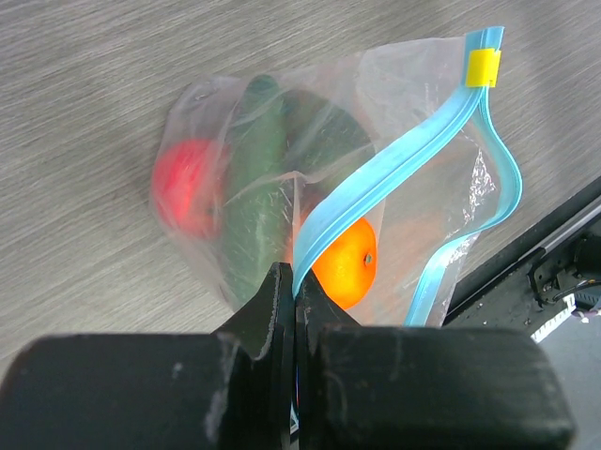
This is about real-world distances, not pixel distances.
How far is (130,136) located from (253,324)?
26.7 centimetres

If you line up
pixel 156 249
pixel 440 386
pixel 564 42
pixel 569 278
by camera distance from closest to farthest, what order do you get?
pixel 440 386, pixel 156 249, pixel 564 42, pixel 569 278

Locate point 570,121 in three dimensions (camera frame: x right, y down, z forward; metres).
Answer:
(0.363, -0.143, 0.491)

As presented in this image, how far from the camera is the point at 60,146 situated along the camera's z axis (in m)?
0.283

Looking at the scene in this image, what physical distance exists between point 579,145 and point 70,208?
2.027 feet

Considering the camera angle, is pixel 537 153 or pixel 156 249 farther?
pixel 537 153

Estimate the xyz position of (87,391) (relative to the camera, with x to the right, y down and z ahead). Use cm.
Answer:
(-1.8, 1.4, 3.1)

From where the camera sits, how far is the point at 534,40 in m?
0.447

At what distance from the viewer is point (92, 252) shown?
30.2 cm

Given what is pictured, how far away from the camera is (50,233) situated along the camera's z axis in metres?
0.289

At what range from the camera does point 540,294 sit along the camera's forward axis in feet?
1.654

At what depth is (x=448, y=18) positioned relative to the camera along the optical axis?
39.6 cm

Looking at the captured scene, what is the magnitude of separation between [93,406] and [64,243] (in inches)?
12.39

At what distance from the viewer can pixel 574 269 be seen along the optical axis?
20.35 inches

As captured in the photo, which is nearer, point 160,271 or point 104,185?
point 104,185

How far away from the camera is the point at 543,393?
31 millimetres

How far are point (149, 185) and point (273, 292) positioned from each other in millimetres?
237
